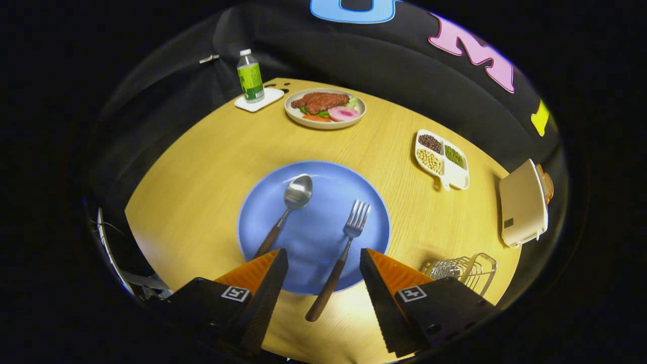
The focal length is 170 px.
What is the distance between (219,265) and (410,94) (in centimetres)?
72.4

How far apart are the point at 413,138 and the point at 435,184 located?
0.493ft

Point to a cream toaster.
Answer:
[523, 209]

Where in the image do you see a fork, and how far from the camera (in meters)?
(354, 228), 0.216 meters

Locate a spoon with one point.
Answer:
[291, 205]

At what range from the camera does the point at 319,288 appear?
0.530ft

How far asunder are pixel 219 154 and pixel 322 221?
0.863ft

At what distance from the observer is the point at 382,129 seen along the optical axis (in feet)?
1.18

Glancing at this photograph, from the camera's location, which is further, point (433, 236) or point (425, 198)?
point (425, 198)

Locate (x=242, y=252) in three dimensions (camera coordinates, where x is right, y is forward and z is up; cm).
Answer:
(-10.1, 16.8, -8.7)

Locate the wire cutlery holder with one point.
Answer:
(462, 270)

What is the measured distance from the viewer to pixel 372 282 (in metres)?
0.10

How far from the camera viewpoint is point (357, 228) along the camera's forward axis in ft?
0.71

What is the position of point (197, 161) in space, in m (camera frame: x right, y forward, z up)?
(-0.280, 0.273, 0.069)

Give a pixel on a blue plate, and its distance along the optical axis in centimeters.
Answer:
(313, 237), 20.6 centimeters

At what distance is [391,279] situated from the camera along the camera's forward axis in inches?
3.44

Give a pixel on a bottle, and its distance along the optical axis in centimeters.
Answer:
(250,77), 31.4 centimeters

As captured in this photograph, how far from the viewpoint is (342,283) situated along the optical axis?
0.16 m

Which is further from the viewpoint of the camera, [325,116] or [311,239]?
[325,116]

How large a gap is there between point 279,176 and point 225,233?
0.13 metres

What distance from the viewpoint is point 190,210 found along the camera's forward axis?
8.44 inches

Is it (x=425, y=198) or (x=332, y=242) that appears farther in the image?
(x=425, y=198)

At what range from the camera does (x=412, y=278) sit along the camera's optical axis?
84 millimetres
